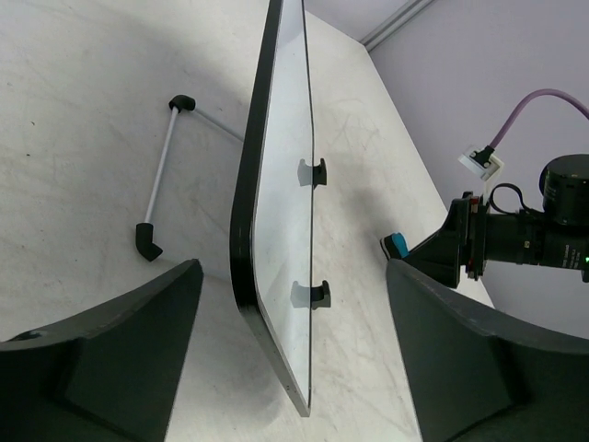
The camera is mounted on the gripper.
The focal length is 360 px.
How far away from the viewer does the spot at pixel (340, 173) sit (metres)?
0.492
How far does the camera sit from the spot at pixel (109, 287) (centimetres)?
21.0
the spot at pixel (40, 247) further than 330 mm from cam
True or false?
false
